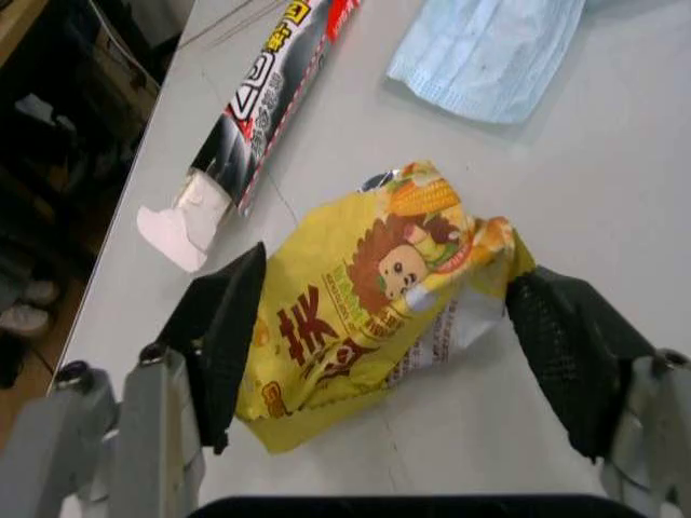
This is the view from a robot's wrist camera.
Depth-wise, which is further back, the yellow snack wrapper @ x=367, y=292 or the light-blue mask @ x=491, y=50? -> The light-blue mask.
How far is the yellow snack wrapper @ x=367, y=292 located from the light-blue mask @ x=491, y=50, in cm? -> 12.7 cm.
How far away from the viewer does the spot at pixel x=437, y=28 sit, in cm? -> 19.1 cm.
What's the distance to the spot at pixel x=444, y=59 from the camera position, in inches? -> 7.2 in.
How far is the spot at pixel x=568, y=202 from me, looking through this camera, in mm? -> 132 mm.
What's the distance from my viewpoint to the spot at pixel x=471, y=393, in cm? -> 11.7 cm.
